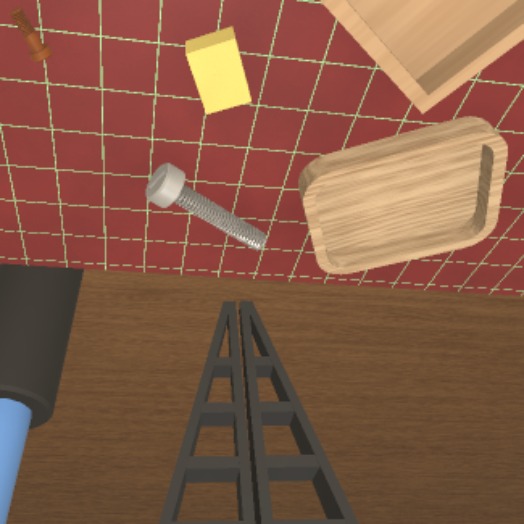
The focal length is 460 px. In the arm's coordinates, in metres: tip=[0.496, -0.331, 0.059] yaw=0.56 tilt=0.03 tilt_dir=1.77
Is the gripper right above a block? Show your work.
Block: at (218, 70)
Where the gripper would land: (213, 72)
Error right in the image ≈ 0.002 m
Error up in the image ≈ 0.001 m
Image right, in the arm's axes = (cos(yaw), sin(yaw)) = (cos(0.56), sin(0.56)) = (0.847, 0.531)
Image up, in the arm's axes = (-sin(yaw), cos(yaw)) = (-0.531, 0.847)
Move = error right * image right + error up * image up = 0.002 * (0.847, 0.531) + 0.001 * (-0.531, 0.847) = (0.001, 0.002) m
Target = tip + move = (0.496, -0.331) + (0.001, 0.002) = (0.497, -0.329) m
Length of the move = sqrt(0.001^2 + 0.002^2) = 0.002 m
Lined up (within 0.02 m)? 0.002 < 0.02, so yes
